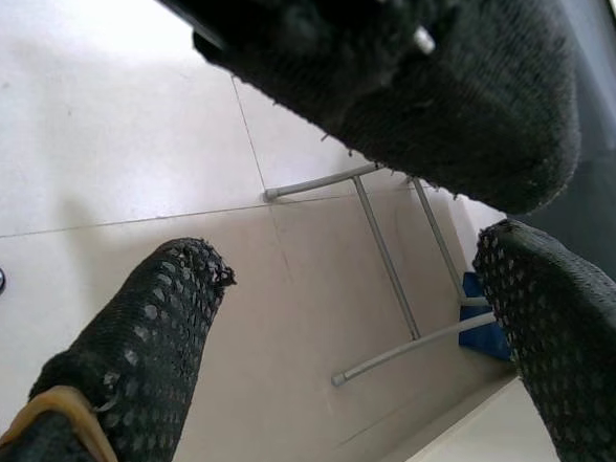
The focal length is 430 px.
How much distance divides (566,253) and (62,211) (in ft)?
2.768

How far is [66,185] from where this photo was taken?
77.7cm

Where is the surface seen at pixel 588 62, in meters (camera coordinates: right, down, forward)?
(0.244, -0.147, 0.362)

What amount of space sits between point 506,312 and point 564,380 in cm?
1.9

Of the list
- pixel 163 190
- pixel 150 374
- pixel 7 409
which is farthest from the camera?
pixel 163 190

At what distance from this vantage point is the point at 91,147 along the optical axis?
821 mm

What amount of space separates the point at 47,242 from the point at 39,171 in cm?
13.2

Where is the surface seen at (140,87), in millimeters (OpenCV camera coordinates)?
(-363, -311, 916)

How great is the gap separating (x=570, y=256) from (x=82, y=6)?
1.067m

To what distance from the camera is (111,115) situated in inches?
33.88

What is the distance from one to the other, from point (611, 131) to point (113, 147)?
817mm

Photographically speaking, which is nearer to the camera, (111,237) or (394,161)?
(394,161)

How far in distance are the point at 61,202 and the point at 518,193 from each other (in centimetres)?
85.0

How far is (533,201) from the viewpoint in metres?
0.061

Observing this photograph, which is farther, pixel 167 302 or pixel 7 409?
pixel 7 409

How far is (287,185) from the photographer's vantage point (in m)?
1.094

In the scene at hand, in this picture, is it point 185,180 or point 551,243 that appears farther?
point 185,180

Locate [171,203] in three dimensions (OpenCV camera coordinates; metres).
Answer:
(-0.286, -0.057, 0.885)

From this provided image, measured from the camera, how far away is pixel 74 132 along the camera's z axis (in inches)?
31.89

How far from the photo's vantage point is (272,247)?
1003 millimetres

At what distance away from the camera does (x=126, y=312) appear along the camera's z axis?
0.066m

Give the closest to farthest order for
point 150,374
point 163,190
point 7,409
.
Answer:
point 150,374, point 7,409, point 163,190

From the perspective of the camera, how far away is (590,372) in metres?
0.060
